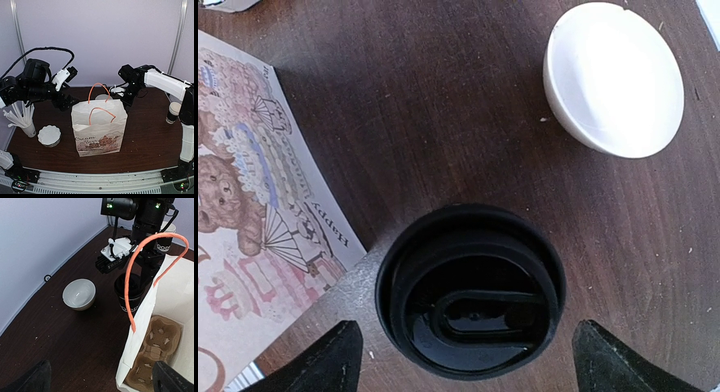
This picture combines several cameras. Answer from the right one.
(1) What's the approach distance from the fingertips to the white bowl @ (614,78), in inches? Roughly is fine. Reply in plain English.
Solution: To be level with the white bowl @ (614,78), the gripper must still advance 5 inches.
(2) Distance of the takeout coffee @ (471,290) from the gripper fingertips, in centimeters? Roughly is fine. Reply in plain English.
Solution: Distance from the claw tips to the takeout coffee @ (471,290) is estimated at 2 centimeters.
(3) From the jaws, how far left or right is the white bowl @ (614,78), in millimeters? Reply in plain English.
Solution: The lateral offset of the white bowl @ (614,78) from the gripper fingertips is 114 millimeters to the right.
